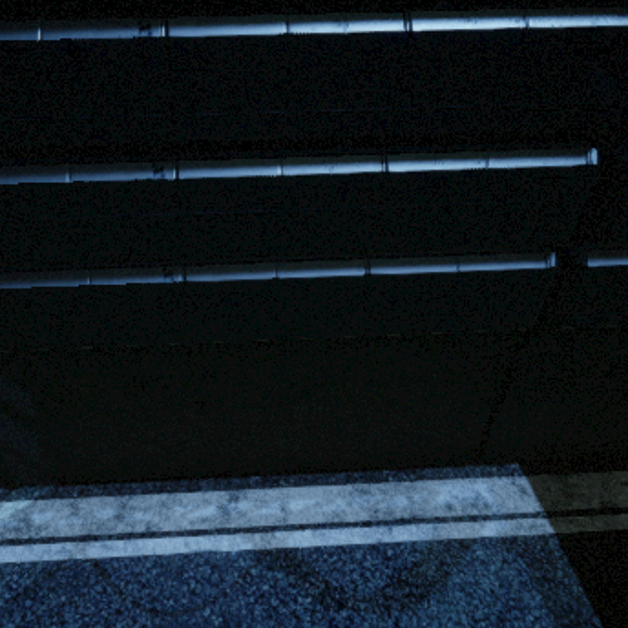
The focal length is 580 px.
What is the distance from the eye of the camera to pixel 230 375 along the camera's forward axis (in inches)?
223

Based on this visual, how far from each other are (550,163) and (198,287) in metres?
2.78

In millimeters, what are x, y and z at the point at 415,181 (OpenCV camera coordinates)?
(714, -968, 4374)

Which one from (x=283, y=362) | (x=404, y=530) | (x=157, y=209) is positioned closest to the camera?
(x=157, y=209)

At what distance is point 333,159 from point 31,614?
503 cm

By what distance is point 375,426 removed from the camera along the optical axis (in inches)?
257

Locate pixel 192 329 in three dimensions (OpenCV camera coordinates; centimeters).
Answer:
(-106, 13, 494)

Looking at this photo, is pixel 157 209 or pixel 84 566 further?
pixel 84 566

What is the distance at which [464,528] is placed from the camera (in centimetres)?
664

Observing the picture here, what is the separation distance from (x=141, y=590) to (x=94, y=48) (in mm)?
4954

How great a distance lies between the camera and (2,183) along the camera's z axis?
3796 millimetres

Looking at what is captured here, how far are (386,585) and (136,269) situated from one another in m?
3.99

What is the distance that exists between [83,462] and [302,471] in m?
2.50

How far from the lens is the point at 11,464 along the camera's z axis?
605cm

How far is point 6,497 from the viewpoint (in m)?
6.24

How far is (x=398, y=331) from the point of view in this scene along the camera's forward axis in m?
5.34

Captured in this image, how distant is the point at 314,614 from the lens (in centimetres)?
575

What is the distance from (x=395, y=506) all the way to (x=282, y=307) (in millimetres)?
3040

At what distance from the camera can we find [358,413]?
634 centimetres

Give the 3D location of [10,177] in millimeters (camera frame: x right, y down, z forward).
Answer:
(-2135, -953, 3810)

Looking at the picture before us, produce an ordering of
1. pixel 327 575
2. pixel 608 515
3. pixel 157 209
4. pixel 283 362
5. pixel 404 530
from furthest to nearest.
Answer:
pixel 608 515
pixel 404 530
pixel 327 575
pixel 283 362
pixel 157 209

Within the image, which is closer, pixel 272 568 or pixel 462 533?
pixel 272 568

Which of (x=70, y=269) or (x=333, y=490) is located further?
(x=333, y=490)
